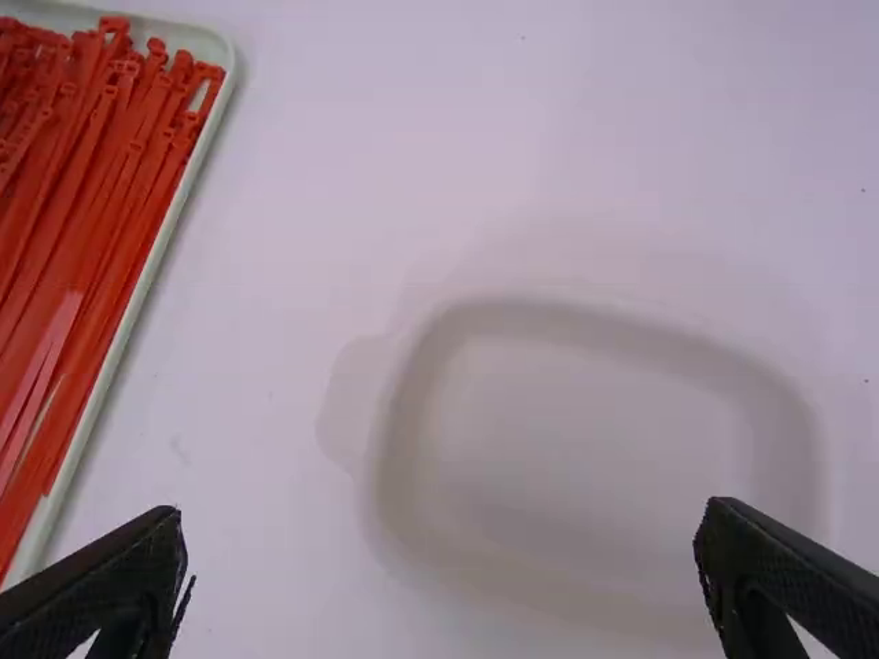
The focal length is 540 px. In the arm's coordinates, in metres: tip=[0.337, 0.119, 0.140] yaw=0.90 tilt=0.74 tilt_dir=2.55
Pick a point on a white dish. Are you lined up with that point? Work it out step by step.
White dish: pixel (591, 441)
Spot straight below the gripper: (473, 506)
Offset right in the image: about 0.058 m
Offset up in the image: about 0.030 m
Image right, in the arm's axes = (cos(yaw), sin(yaw)) = (cos(0.90), sin(0.90)) = (0.622, 0.783)
Image up, in the arm's axes = (-sin(yaw), cos(yaw)) = (-0.783, 0.622)
Move = offset right * image right + offset up * image up = 0.058 * (0.622, 0.783) + 0.030 * (-0.783, 0.622) = (0.013, 0.064) m
New position = tip + move = (0.337, 0.119) + (0.013, 0.064) = (0.350, 0.183) m
Distance to move = sqrt(0.013^2 + 0.064^2) = 0.065 m
Lined up (within 0.02 m)? 0.065 >= 0.02, so no
